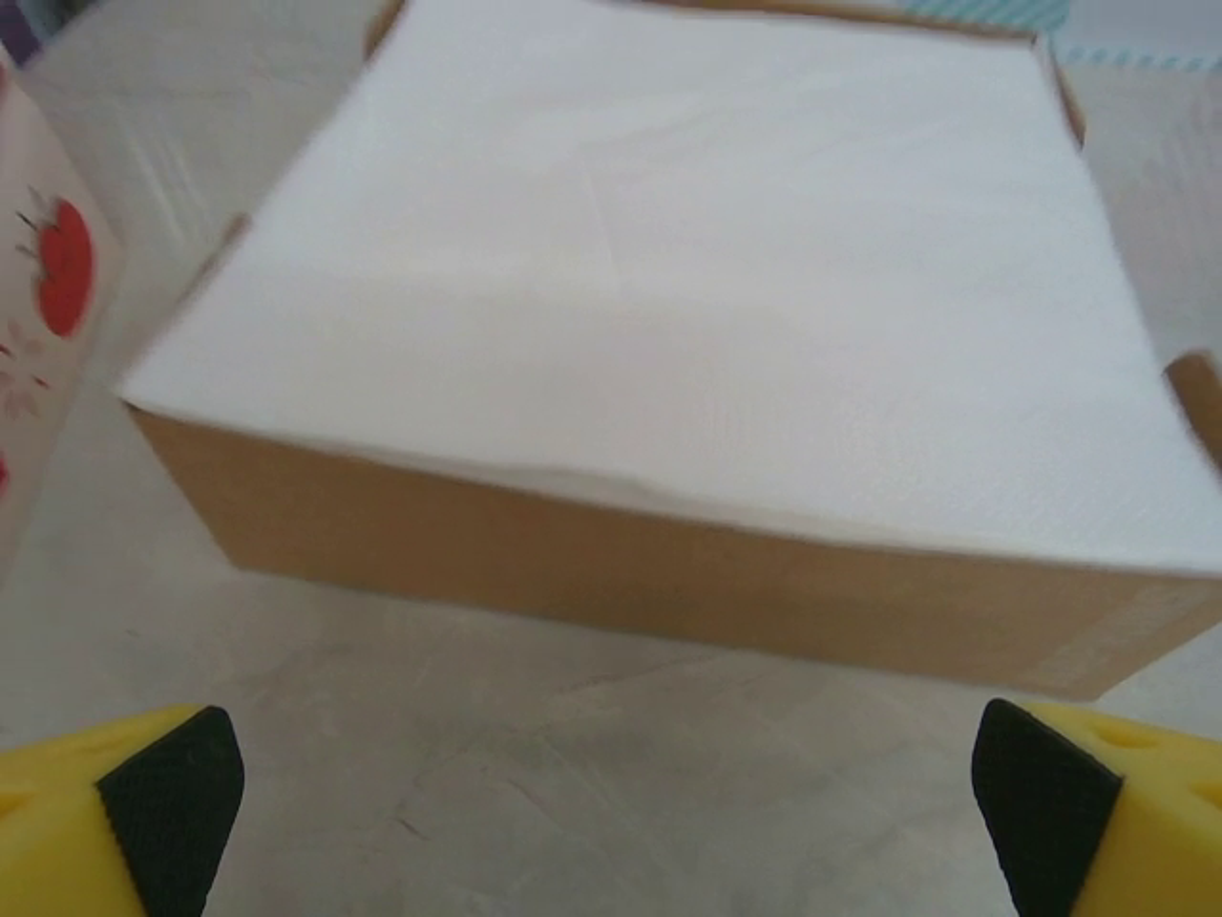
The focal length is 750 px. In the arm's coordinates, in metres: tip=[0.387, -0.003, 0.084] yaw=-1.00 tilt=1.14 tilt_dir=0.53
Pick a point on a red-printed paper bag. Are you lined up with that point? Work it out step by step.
Red-printed paper bag: pixel (58, 239)
Where the gripper would land if lowered straight down: (579, 859)
Error right in the image ≈ -0.147 m
Error up in the image ≈ 0.145 m
Image right, in the arm's axes = (cos(yaw), sin(yaw)) = (cos(-1.00), sin(-1.00)) = (0.540, -0.841)
Image up, in the arm's axes = (-sin(yaw), cos(yaw)) = (0.841, 0.540)
Move = error right * image right + error up * image up = -0.147 * (0.540, -0.841) + 0.145 * (0.841, 0.540) = (0.043, 0.202) m
New position = tip + move = (0.387, -0.003) + (0.043, 0.202) = (0.430, 0.199) m
Distance to move = sqrt(0.043^2 + 0.202^2) = 0.207 m
Lined up (within 0.02 m)? 0.207 >= 0.02, so no
